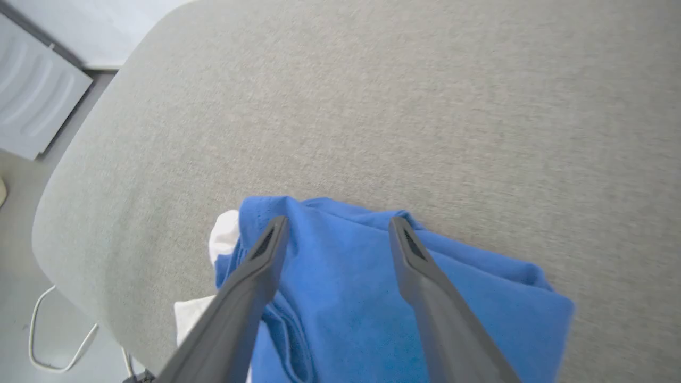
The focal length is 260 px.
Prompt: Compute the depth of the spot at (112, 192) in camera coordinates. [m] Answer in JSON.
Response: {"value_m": 0.287}

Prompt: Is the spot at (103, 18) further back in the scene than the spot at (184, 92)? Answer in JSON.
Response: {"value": true}

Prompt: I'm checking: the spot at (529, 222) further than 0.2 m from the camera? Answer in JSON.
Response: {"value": false}

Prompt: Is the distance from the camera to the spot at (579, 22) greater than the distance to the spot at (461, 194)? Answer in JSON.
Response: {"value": true}

